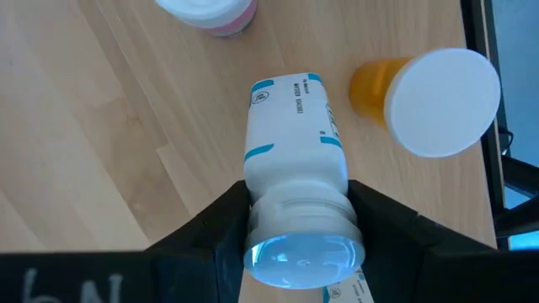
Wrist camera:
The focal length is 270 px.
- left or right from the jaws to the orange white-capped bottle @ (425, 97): right
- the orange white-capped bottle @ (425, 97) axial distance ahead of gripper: 13mm
